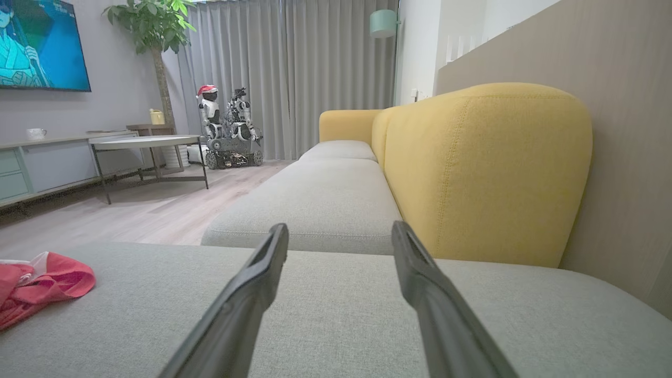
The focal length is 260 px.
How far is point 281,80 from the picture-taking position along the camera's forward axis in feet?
11.452

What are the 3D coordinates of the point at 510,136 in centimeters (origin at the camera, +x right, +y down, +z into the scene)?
(32.5, -13.8, 47.7)

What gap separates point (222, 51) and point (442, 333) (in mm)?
4309

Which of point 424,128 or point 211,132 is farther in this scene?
point 211,132

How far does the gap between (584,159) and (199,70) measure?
4287 millimetres

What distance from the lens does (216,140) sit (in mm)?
3168

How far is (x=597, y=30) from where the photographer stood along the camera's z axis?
1.617 ft

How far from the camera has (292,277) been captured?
15.13 inches

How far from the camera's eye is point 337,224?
66.0cm

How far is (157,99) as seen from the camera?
3.170 meters

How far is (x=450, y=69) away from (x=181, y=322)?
1628mm

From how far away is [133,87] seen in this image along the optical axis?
281.1 centimetres

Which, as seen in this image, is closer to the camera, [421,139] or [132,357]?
[132,357]

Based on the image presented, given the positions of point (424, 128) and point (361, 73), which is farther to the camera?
point (361, 73)

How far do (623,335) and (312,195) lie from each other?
27.87 inches

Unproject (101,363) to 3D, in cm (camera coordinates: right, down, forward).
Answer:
(-23.4, 15.3, 24.7)

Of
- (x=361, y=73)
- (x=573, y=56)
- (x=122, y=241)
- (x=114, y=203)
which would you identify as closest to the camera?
(x=573, y=56)

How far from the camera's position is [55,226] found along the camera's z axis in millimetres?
1528

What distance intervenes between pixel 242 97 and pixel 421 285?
372.5 cm

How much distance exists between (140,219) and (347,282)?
5.832 ft

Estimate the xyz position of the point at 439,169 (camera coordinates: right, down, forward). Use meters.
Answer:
(0.216, -0.086, 0.543)

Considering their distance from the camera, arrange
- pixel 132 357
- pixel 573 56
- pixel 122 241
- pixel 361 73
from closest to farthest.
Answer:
pixel 132 357
pixel 573 56
pixel 122 241
pixel 361 73

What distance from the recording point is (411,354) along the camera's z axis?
256 millimetres
